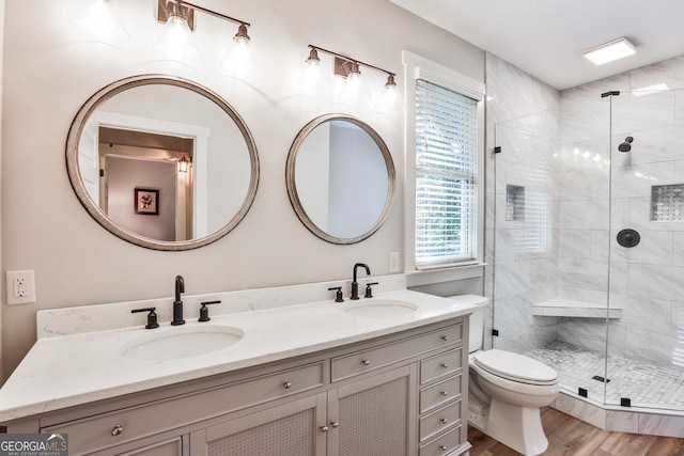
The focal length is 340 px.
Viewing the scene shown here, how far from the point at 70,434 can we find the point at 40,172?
894 mm

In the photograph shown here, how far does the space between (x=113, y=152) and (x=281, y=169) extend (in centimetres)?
71

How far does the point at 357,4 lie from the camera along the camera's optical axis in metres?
2.00

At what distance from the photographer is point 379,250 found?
2.12 metres

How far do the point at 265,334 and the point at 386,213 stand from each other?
1.13 metres

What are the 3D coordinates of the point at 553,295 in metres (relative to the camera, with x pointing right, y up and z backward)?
(2.15, -0.69, -3.47)

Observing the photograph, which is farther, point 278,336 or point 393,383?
point 393,383

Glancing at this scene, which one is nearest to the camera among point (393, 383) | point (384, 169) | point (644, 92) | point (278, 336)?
point (278, 336)

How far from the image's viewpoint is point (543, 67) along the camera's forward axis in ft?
10.1

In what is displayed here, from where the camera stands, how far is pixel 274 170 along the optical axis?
1718 mm

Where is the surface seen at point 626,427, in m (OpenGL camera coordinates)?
(1.87, -1.31, -2.23)

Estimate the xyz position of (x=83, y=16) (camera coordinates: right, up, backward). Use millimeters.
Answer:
(-967, 793, -1276)

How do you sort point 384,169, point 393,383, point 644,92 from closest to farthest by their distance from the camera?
point 393,383 < point 384,169 < point 644,92

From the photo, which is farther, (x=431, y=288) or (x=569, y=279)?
(x=569, y=279)

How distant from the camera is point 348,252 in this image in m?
1.99

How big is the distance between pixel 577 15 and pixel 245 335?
284 cm

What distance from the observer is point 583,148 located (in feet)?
11.0

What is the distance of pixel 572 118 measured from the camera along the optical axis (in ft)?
11.4

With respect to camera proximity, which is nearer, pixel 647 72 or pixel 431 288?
pixel 431 288

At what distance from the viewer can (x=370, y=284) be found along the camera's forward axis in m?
2.02

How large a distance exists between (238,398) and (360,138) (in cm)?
151

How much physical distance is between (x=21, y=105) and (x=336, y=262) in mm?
1457

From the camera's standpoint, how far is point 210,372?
1.00 metres
